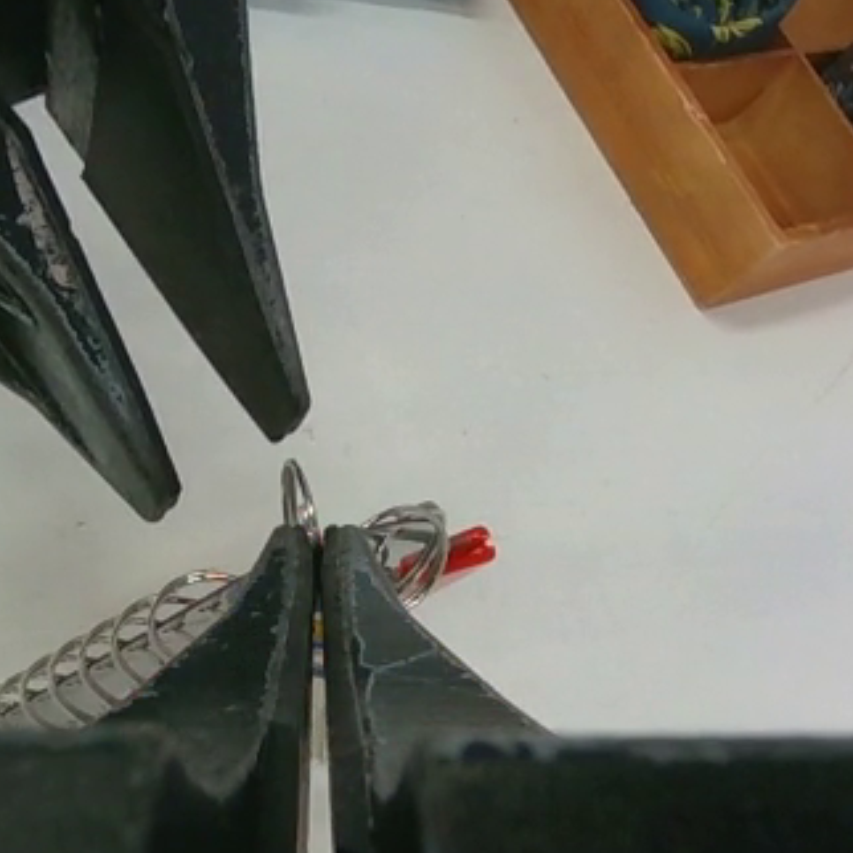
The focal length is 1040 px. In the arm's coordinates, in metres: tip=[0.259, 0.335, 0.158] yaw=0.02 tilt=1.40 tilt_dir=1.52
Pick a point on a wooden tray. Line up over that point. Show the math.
Wooden tray: at (785, 186)
Going straight down, the gripper lands at: (114, 743)
Gap right in the picture ≈ 0.276 m
Gap up in the picture ≈ 0.264 m
Picture right, in the arm's axes = (cos(yaw), sin(yaw)) = (cos(0.02), sin(0.02)) = (1.000, 0.020)
Picture up, in the arm's axes = (-sin(yaw), cos(yaw)) = (-0.020, 1.000)
Move = gap right × picture right + gap up × picture up = 0.276 × (1.000, 0.020) + 0.264 × (-0.020, 1.000) = (0.271, 0.270) m
Goal = tip + move = (0.259, 0.335) + (0.271, 0.270) = (0.530, 0.605) m
Length of the move = √(0.271² + 0.270²) = 0.383 m
Lined up to begin with (within 0.02 m)? 0.383 ≥ 0.02, so no
